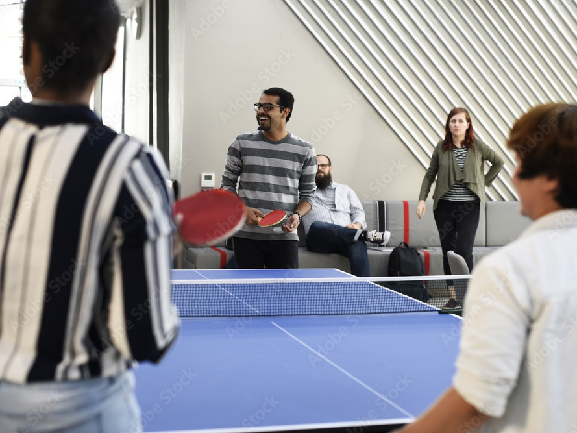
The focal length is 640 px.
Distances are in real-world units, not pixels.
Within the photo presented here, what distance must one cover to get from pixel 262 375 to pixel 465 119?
3.92 m

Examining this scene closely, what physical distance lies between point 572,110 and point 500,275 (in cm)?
30

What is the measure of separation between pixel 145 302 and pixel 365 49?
6.81 m

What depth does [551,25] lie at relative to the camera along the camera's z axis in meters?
7.84

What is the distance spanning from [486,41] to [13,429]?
7663 mm

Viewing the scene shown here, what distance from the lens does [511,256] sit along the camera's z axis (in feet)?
3.34

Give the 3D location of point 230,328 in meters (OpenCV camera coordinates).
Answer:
(-0.24, 0.47, 2.67)

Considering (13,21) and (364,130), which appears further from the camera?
(13,21)

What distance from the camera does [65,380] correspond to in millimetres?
944

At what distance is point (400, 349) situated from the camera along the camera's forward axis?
236cm

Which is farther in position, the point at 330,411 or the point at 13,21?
the point at 13,21

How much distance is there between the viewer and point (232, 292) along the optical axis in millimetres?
3435

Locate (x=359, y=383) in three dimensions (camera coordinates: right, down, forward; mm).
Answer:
(216, 507, 1944)

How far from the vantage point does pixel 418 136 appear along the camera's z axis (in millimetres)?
7552

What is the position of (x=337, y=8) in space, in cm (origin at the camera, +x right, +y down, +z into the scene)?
(55, -234, 721)

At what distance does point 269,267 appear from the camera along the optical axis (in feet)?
13.5

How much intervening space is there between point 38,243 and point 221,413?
914 mm

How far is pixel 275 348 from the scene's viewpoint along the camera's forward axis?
2.35 m

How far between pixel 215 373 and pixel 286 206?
6.57 ft

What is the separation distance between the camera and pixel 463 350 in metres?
1.03

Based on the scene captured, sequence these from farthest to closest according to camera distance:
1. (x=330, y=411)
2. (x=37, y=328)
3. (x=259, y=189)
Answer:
(x=259, y=189) > (x=330, y=411) > (x=37, y=328)

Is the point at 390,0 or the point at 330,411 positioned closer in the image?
the point at 330,411

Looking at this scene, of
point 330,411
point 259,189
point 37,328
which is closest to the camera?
point 37,328
